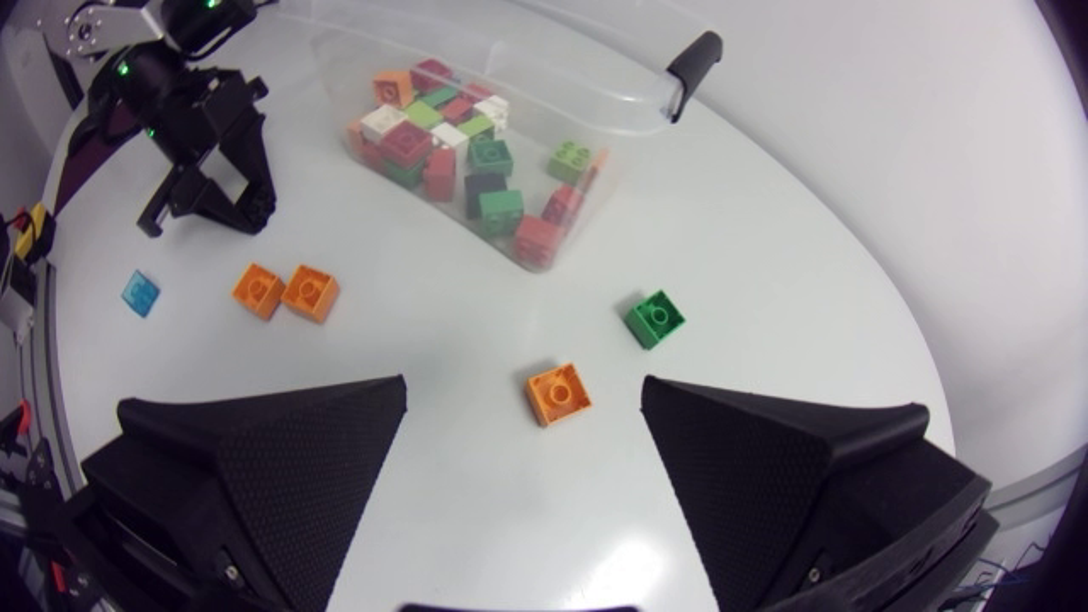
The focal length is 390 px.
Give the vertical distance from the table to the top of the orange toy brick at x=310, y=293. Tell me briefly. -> It reaches 2.3 cm.
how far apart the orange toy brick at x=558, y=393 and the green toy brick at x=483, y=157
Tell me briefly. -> Best guess: 15.3 cm.
